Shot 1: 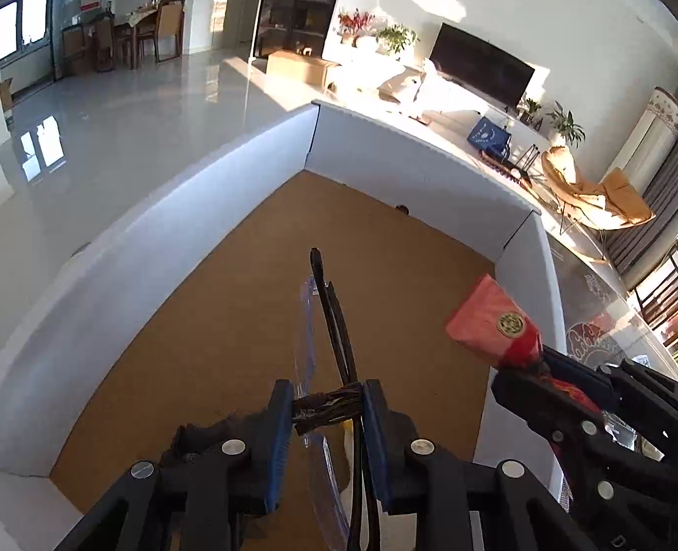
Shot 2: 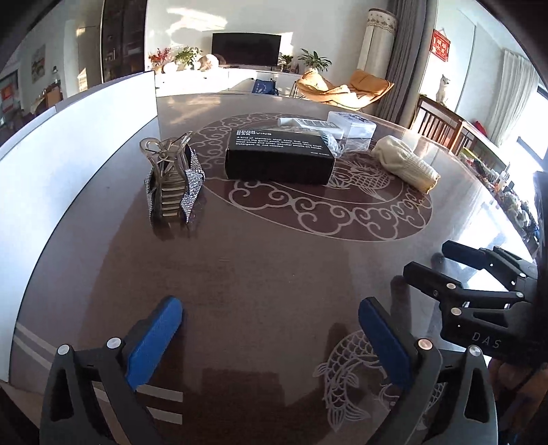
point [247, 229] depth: 0.167 meters
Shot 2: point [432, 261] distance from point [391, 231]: 0.058 meters
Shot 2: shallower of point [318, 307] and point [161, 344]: point [161, 344]
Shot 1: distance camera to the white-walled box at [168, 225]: 0.185 meters
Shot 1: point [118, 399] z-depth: 0.166 meters
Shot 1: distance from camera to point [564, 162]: 1.636 meters
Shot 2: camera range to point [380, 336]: 0.080 meters
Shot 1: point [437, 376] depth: 0.253 meters
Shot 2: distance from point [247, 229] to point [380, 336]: 0.123 meters
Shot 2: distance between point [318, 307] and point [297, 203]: 0.102 meters
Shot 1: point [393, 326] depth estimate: 0.273 meters
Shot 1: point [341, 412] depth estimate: 0.109 meters
